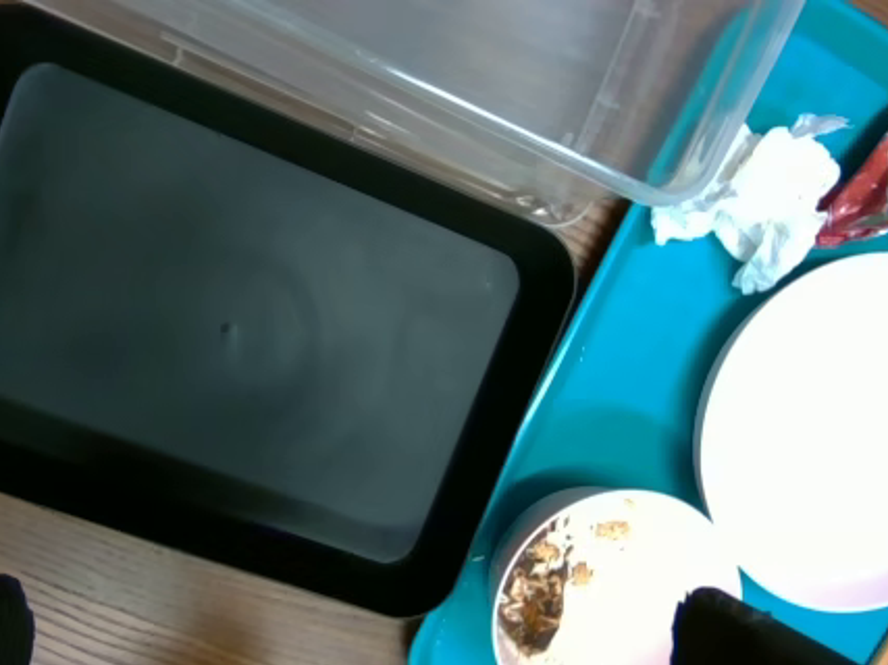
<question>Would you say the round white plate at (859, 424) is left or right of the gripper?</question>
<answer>Right</answer>
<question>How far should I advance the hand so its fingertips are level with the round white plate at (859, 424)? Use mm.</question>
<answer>~239 millimeters</answer>
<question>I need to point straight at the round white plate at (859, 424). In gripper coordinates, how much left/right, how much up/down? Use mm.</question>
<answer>Right 269 millimeters, then down 108 millimeters</answer>
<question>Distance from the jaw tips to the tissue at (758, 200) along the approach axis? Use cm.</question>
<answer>~24.6 centimeters</answer>
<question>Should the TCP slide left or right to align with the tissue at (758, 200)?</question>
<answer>Right</answer>
